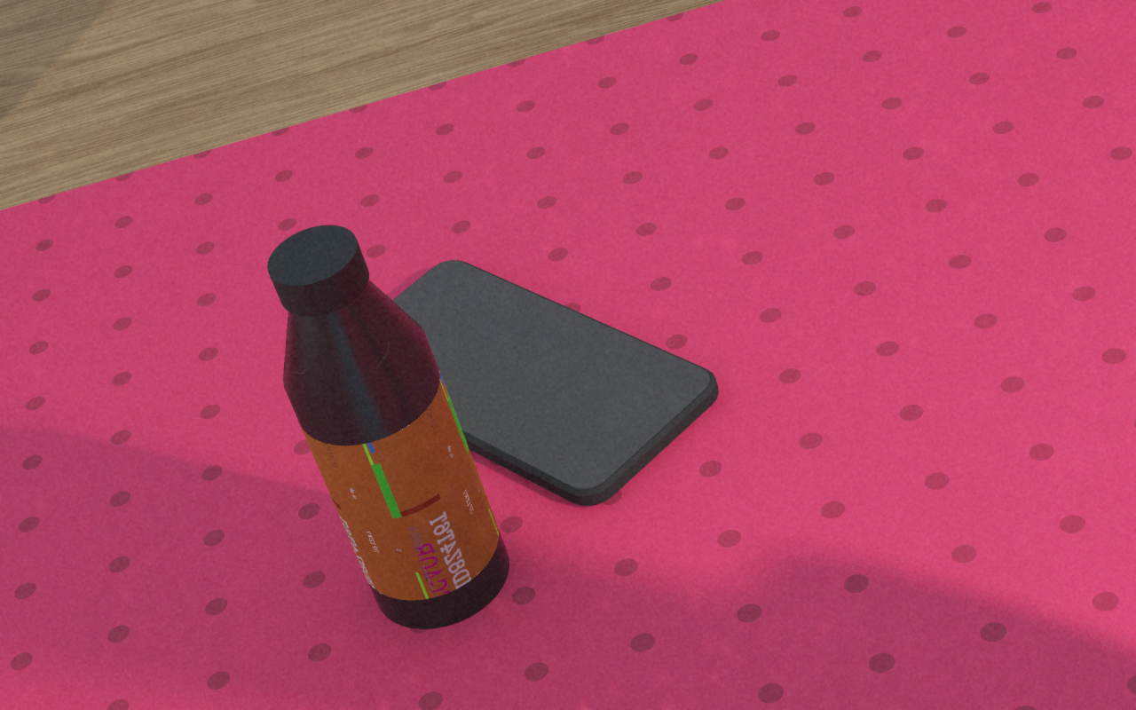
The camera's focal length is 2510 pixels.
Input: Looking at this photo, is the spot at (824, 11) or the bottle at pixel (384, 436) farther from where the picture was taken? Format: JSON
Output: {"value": "spot at (824, 11)"}
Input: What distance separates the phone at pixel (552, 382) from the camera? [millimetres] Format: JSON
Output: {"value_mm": 944}
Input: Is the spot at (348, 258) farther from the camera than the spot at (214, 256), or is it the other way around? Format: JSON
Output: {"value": "spot at (214, 256)"}
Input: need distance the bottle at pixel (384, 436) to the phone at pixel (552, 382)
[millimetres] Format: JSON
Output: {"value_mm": 140}
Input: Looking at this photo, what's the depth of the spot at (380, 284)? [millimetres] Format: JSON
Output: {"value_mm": 1032}
